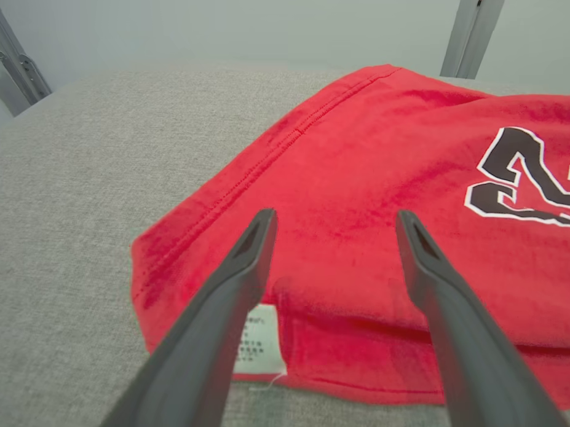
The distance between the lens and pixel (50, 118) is 290 millimeters.
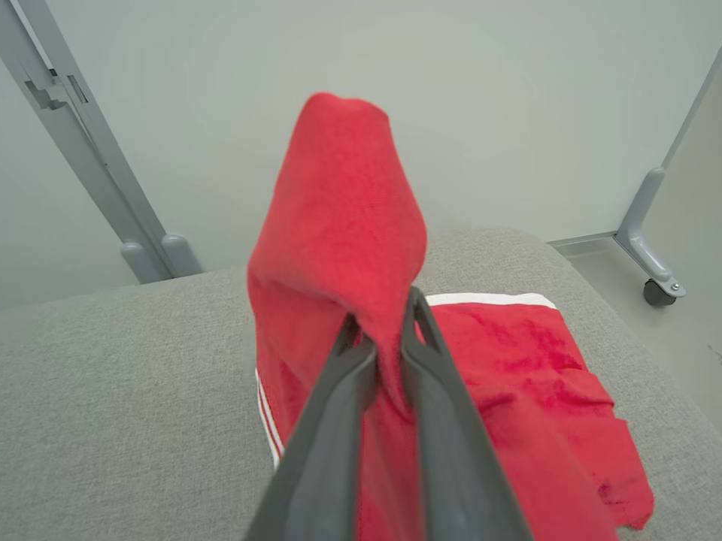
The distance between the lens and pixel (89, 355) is 317 millimeters.
